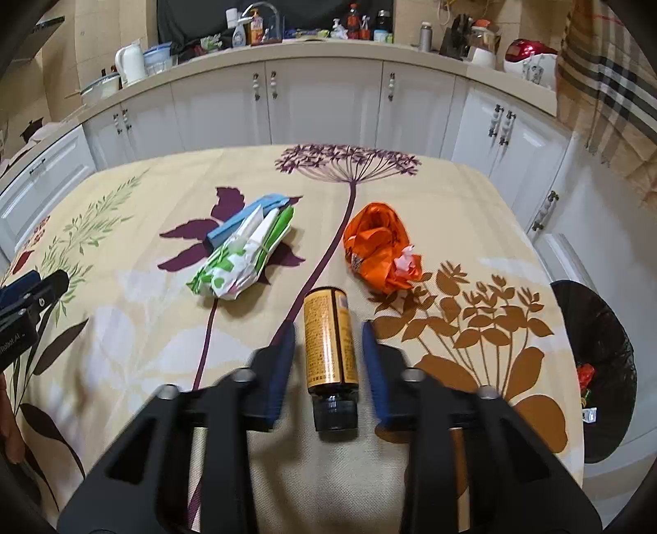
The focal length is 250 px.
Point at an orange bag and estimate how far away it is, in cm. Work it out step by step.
Location: (375, 240)
Edge pixels: (350, 267), (407, 236)
Apparent span = √((407 − 350)² + (267 − 236)²) = 65 px
Real span ≈ 4.0 cm
Distance from the camera = focal length × real span ÷ apparent span = 250 × 4.0 ÷ 65 = 15.4 cm
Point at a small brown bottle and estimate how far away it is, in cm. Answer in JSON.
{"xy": [331, 373], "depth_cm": 10.3}
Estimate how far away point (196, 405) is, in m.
0.07
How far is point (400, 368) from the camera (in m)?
0.09
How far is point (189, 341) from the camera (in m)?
0.13
